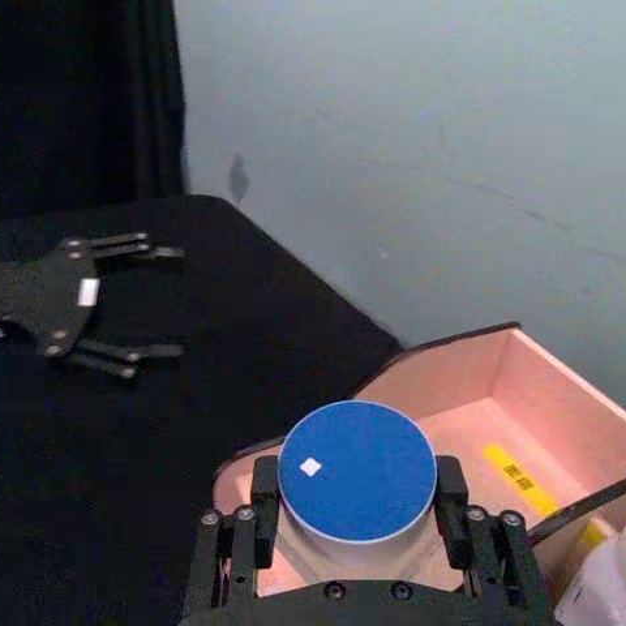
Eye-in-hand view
[INFO] width across the blue lid: 4.5 centimeters.
